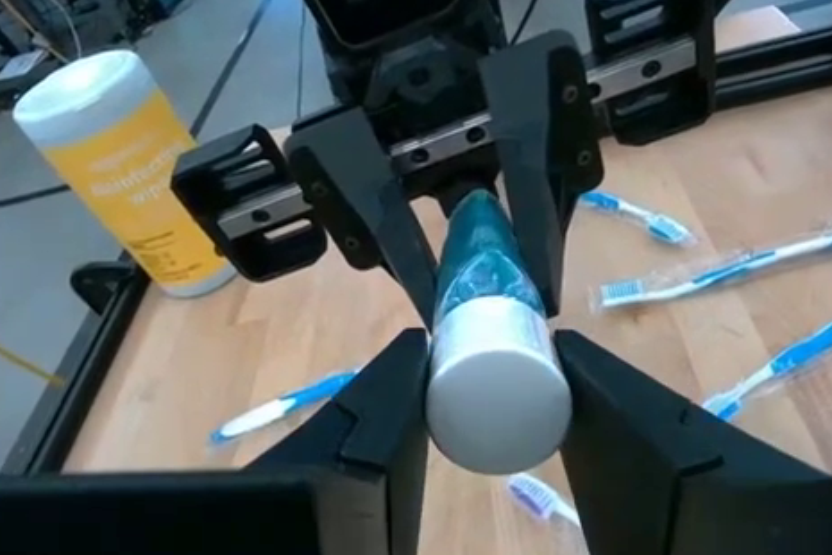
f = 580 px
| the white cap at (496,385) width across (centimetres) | 2 |
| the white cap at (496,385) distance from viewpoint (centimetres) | 8 |
